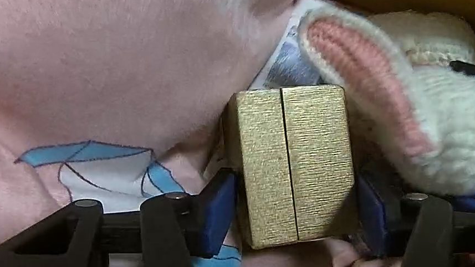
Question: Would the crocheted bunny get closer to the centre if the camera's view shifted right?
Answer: yes

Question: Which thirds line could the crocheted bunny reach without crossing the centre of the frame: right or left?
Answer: right

